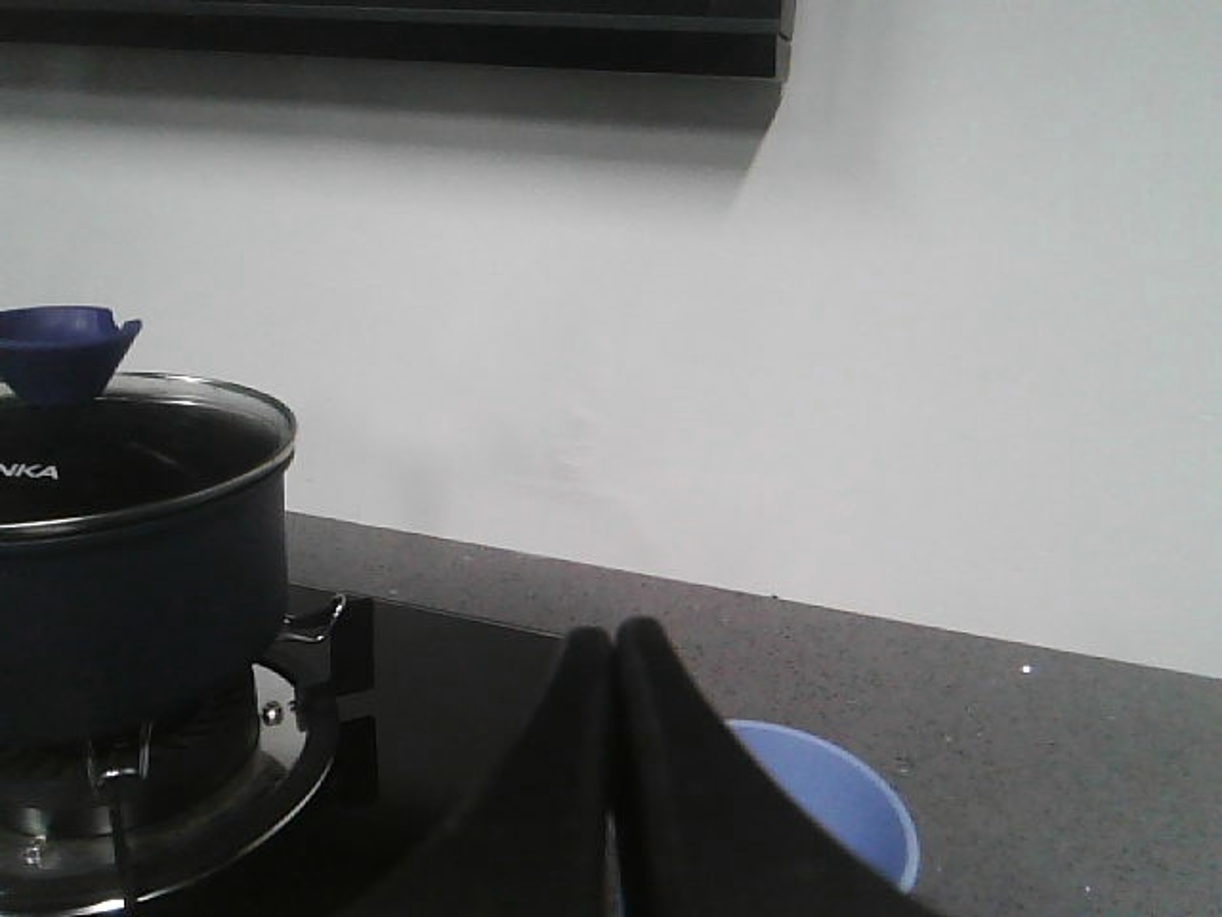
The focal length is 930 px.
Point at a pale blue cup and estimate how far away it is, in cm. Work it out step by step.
Pixel: (841, 812)
Edges: (766, 722), (921, 866)
Span in the image = sqrt((921 - 766)^2 + (866 - 722)^2) = 212 px
Real span: about 6.5 cm
Depth = focal length * real span / span in the image = 930 * 6.5 / 212 = 28.5 cm
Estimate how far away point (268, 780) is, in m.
0.391
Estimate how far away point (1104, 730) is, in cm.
47.7
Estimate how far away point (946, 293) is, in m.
0.515
